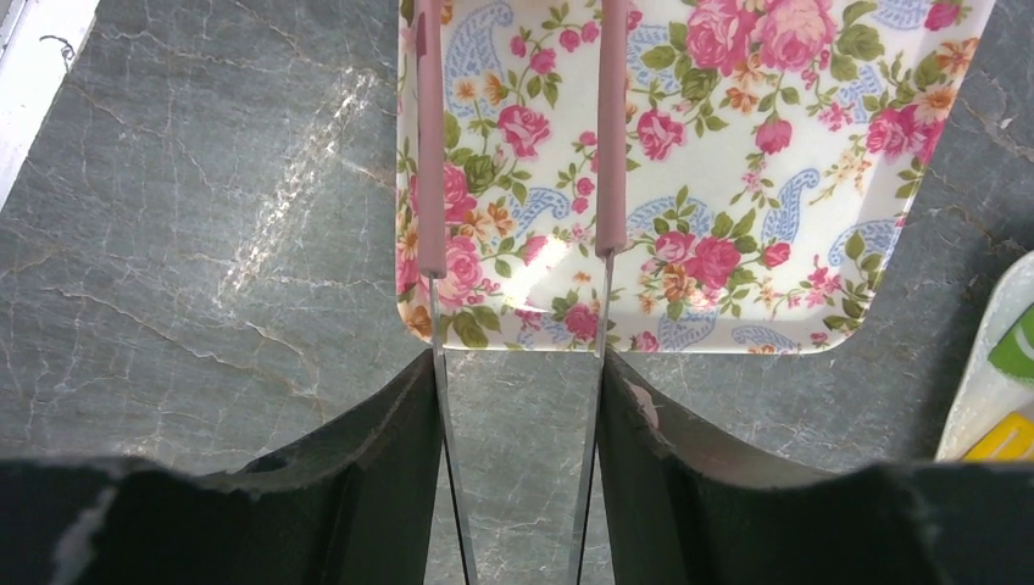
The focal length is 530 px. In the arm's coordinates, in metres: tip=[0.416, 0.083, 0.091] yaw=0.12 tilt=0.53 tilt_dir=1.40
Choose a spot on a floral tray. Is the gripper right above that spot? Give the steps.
Floral tray: at (791, 92)
Where the gripper would land: (489, 273)
Gap right in the picture: about 0.122 m
Gap up in the picture: about 0.069 m
Picture right, in the arm's axes = (cos(yaw), sin(yaw)) = (cos(0.12), sin(0.12)) = (0.993, 0.120)
Picture up, in the arm's axes = (-sin(yaw), cos(yaw)) = (-0.120, 0.993)
Move = gap right * picture right + gap up * picture up = 0.122 * (0.993, 0.120) + 0.069 * (-0.120, 0.993) = (0.113, 0.083) m
Goal = tip + move = (0.416, 0.083) + (0.113, 0.083) = (0.529, 0.166) m
Distance to move = sqrt(0.113^2 + 0.083^2) = 0.140 m
Lined up (within 0.02 m)? 0.140 >= 0.02, so no
